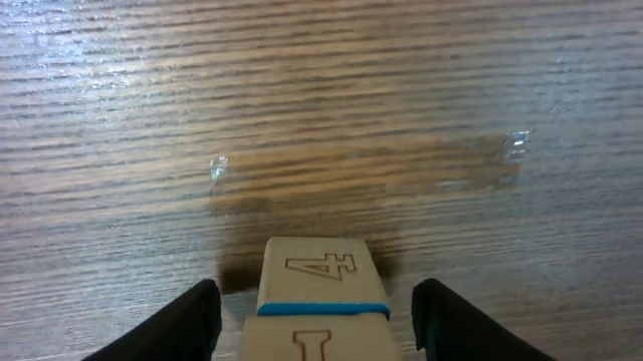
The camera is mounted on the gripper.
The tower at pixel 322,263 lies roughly 1.4 centimeters from the fingertips.
